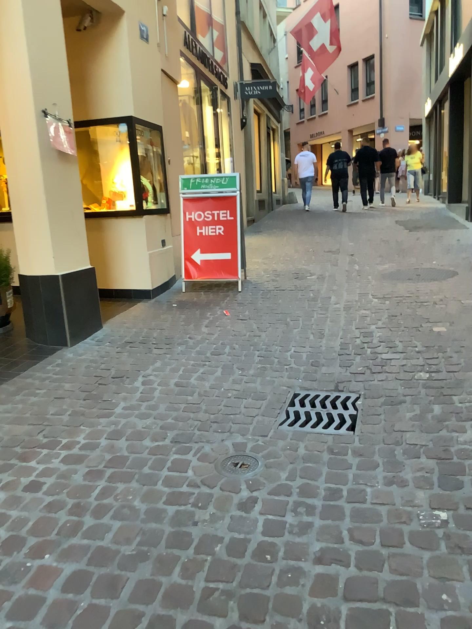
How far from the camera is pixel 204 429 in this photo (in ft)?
8.27

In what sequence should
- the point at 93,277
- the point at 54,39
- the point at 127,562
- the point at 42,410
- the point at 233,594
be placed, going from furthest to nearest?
the point at 93,277
the point at 54,39
the point at 42,410
the point at 127,562
the point at 233,594

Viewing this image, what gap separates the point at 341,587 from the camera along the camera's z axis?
151 cm

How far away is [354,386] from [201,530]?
4.72 ft

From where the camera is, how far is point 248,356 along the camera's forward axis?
3465 mm

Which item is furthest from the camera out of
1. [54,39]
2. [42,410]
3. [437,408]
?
[54,39]

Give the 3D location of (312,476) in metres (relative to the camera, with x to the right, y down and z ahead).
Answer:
(0.30, 0.67, 2.07)

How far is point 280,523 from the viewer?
1808mm

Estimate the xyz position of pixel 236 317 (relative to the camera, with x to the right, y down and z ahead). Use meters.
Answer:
(0.01, 0.08, 4.35)

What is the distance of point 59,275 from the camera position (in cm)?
375

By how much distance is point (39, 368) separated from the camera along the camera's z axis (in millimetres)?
3416

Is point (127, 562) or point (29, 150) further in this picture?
point (29, 150)

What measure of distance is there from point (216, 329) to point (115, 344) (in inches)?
30.2

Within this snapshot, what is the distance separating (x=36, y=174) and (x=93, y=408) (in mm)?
1820

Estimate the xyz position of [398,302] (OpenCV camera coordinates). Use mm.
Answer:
(1359, -45, 4363)

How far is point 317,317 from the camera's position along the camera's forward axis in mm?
4207

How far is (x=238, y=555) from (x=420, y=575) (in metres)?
0.55

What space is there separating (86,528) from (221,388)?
4.24ft

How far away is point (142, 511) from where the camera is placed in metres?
1.90

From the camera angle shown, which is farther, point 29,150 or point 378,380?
point 29,150

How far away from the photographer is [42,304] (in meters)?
3.79

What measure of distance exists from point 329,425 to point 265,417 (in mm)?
318

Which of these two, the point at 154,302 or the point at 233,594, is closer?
the point at 233,594
